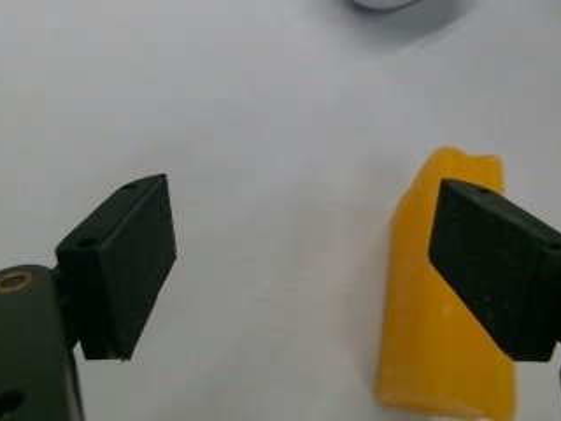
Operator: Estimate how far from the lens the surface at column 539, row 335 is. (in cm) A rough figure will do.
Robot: 8 cm or so.
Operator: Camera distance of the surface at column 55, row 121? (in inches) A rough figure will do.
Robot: Close to 9 in.
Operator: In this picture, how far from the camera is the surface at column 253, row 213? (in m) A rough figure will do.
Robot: 0.22 m.
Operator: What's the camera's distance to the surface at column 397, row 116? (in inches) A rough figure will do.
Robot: Approximately 10 in.
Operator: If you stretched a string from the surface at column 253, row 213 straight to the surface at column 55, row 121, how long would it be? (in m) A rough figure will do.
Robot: I'd say 0.14 m.
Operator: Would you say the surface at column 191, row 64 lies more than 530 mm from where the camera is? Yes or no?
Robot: no
